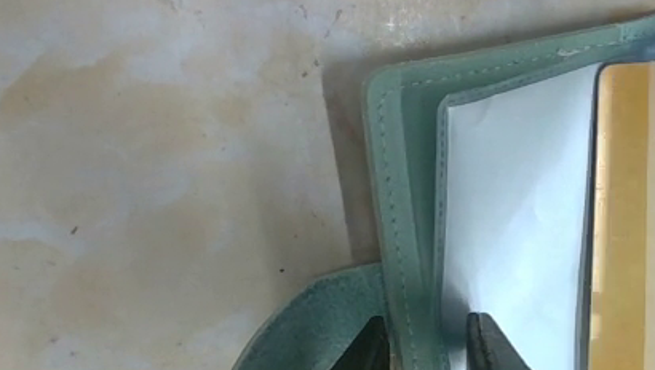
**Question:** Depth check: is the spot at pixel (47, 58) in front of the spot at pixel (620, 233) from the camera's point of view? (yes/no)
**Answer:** yes

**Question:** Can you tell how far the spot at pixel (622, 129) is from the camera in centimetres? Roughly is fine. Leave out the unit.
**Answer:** 14

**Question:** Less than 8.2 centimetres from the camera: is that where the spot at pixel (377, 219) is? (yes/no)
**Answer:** no

